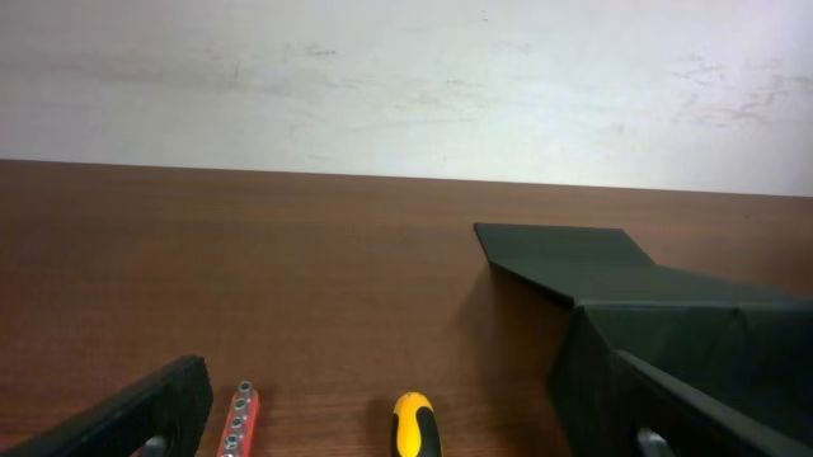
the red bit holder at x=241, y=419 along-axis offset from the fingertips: 4.0 inches
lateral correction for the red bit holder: left
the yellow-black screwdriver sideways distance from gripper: right 0.2 inches
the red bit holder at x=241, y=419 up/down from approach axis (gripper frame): down 5.6 inches
